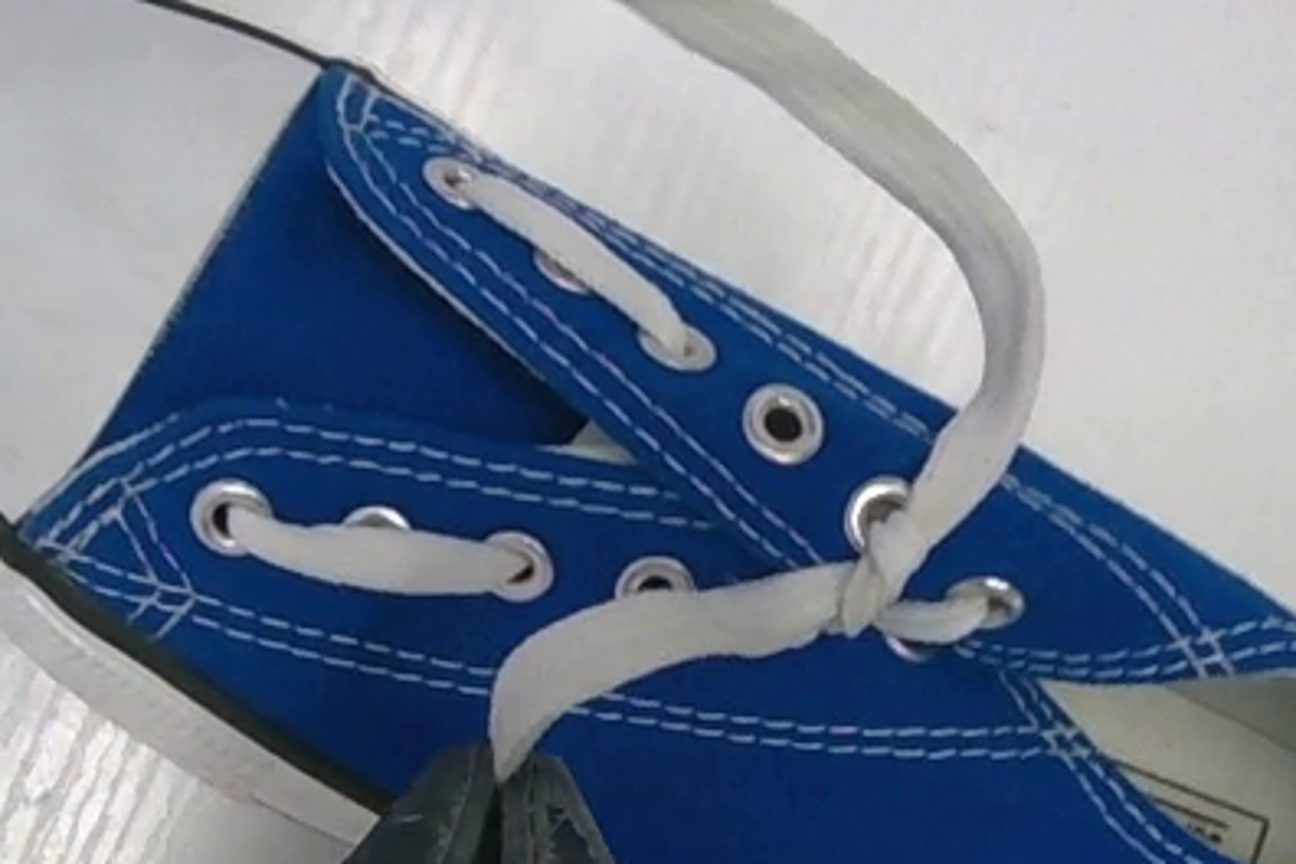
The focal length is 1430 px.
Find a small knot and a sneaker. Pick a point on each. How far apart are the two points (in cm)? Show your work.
Small knot: pixel (898, 548), depth: about 15.9 cm
Sneaker: pixel (397, 482), depth: about 17.0 cm
Gap in the image plane: about 5.8 cm
Depth gap = 17.0 - 15.9 = 1.1 cm
Total distance = sqrt(gap in the image plane^2 + depth gap^2) = sqrt(5.8^2 + 1.1^2) = 5.9 cm
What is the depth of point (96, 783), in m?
0.197
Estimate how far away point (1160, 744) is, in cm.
20.5
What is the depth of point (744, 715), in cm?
17.8
